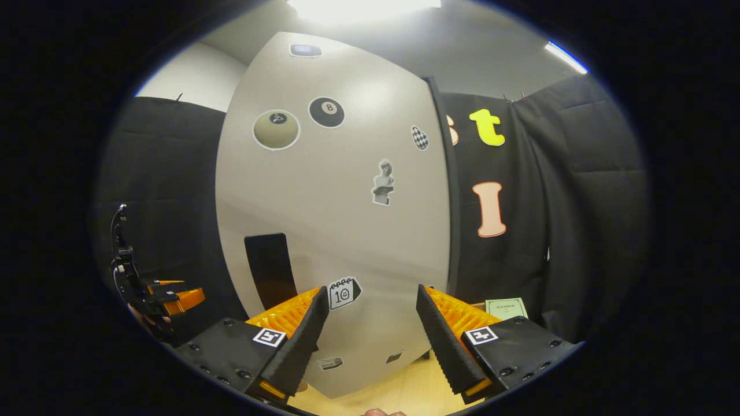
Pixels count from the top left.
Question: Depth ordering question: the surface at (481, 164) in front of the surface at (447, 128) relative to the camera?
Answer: no

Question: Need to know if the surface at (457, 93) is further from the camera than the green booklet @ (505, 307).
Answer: yes

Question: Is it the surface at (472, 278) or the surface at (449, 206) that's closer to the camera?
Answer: the surface at (449, 206)

